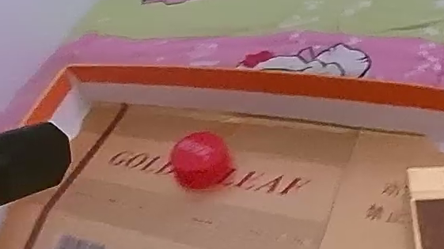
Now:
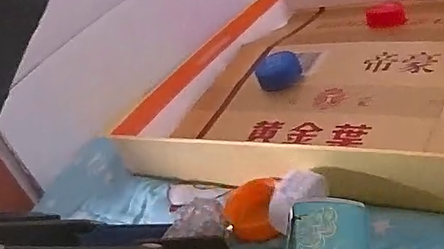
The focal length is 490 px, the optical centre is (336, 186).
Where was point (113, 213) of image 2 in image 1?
out of view
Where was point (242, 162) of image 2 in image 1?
out of view
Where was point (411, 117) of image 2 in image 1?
out of view
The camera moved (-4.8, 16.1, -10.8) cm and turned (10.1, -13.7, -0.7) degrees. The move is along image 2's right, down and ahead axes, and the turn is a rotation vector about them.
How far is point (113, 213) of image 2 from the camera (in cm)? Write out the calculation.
Match in image 1: out of view, so can't triangulate
Depth ≈ 27.8 cm
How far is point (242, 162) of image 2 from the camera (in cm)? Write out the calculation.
Match in image 1: out of view, so can't triangulate
Depth ≈ 23.9 cm
